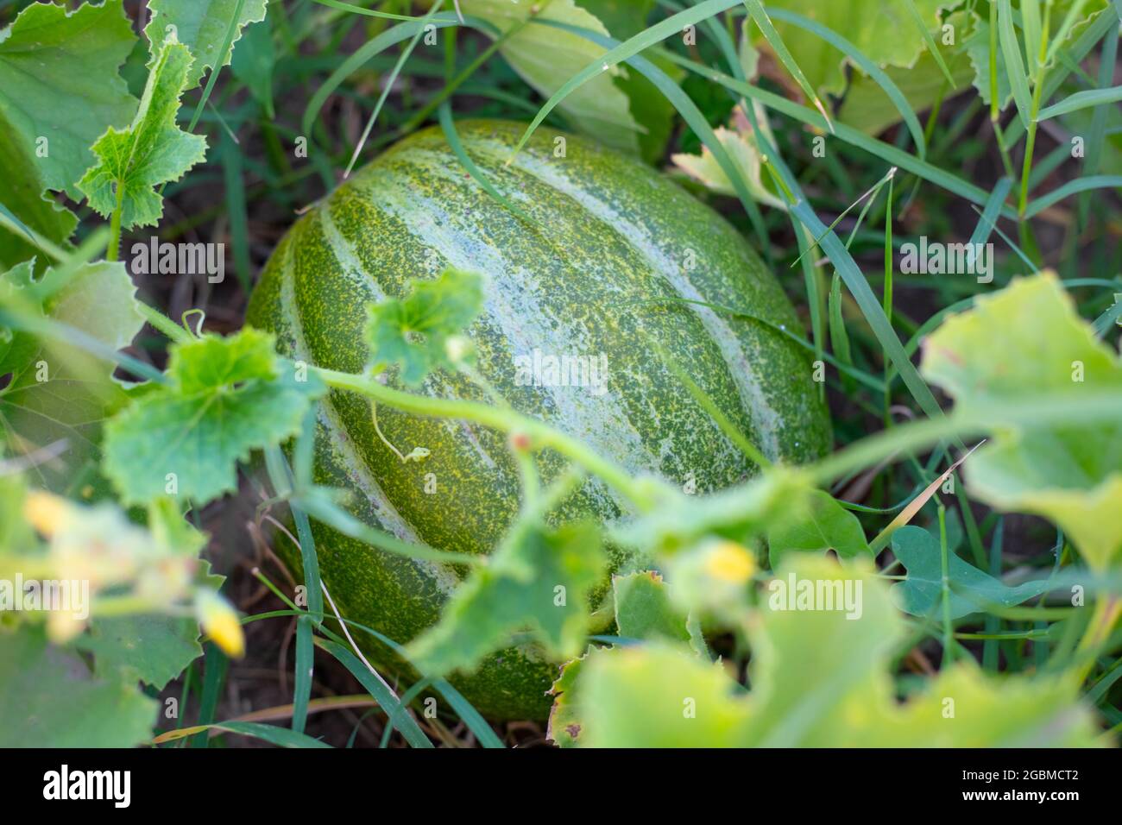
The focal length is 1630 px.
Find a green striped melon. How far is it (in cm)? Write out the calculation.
Position in the image: (526, 310)
Edges: (315, 467), (741, 242)
Size in the image = √((741 − 315)² + (467 − 242)²) = 482 px
Real size ≈ 20.8 cm
Distance = focal length × real size ÷ size in the image = 1630 × 20.8 ÷ 482 = 70.3 cm
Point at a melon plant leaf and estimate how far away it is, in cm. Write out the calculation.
Position in the image: (818, 686)
Edges: (576, 677), (1074, 695)
Size in the image = √((1074 − 576)² + (695 − 677)²) = 498 px
Real size ≈ 15.1 cm
Distance = focal length × real size ÷ size in the image = 1630 × 15.1 ÷ 498 = 49.4 cm
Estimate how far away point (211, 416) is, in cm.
56.6
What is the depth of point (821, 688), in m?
0.493
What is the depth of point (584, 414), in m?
0.672
